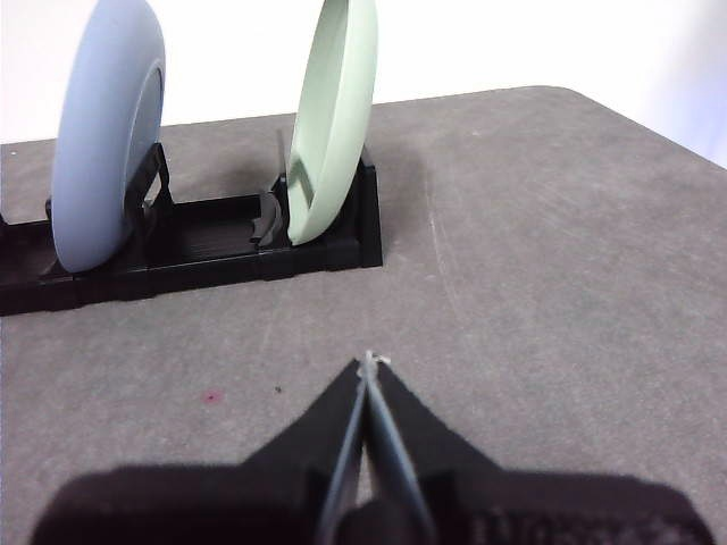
**Question:** What's the distance from my viewpoint to the blue plate at pixel x=109, y=135?
1) 29 centimetres 2) 19 centimetres 3) 66 centimetres 4) 44 centimetres
**Answer:** 1

**Question:** Verify: the spot at x=7, y=418 has smaller depth from the camera than the spot at x=386, y=147.
1) Yes 2) No
**Answer:** 1

**Question:** What's the z-distance of the spot at x=621, y=365 from the camera?
1) 17 centimetres 2) 29 centimetres
**Answer:** 2

**Question:** Estimate the camera's range to the spot at x=424, y=44.
1) 35 centimetres 2) 143 centimetres 3) 291 centimetres 4) 71 centimetres
**Answer:** 4

**Question:** Find the distance between the spot at x=621, y=365 and the blue plate at pixel x=109, y=135.
1) 15 centimetres 2) 22 centimetres 3) 32 centimetres
**Answer:** 3

**Question:** Please tell me the depth of the spot at x=575, y=267 as seen from the camera.
1) 37 centimetres 2) 79 centimetres
**Answer:** 1

